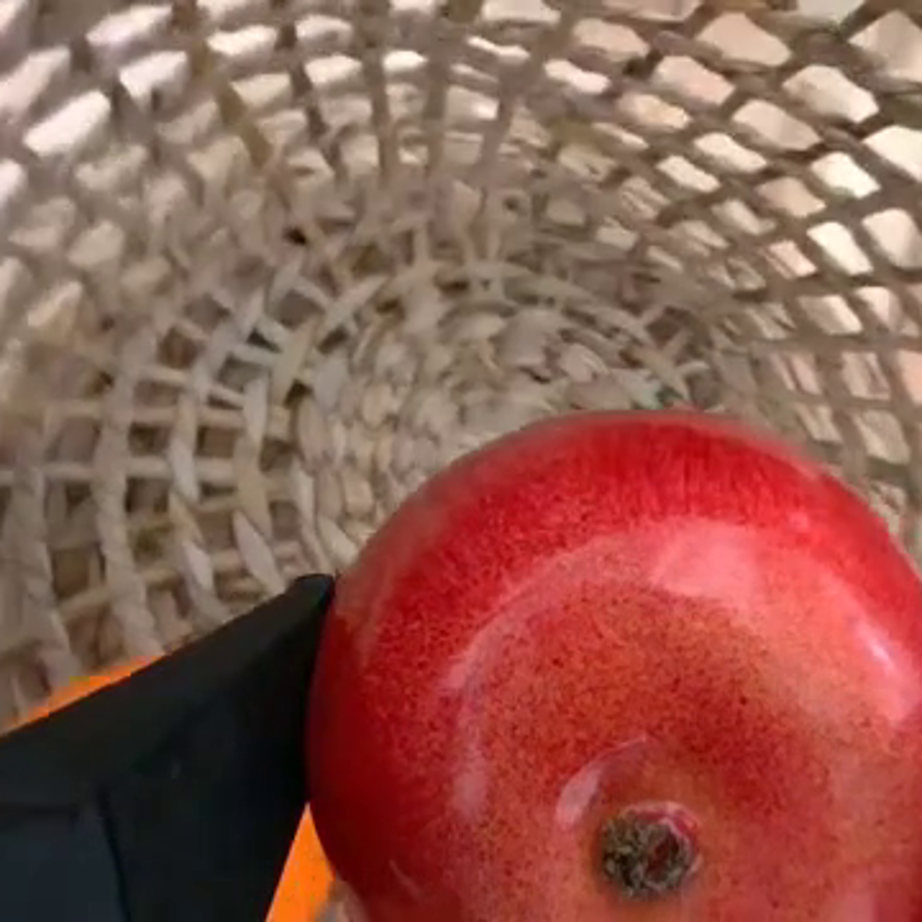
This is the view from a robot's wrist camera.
Euclidean distance to the red fruit near (636, 672) from fingertips (metres):
0.034
